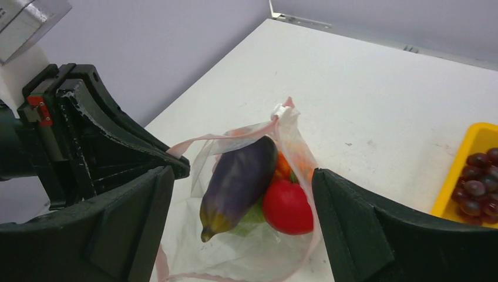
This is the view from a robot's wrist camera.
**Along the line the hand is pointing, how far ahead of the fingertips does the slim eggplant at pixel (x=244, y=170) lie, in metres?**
0.083 metres

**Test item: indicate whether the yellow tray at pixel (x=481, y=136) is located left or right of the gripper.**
right

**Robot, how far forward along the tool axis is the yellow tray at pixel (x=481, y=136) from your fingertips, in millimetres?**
152 millimetres

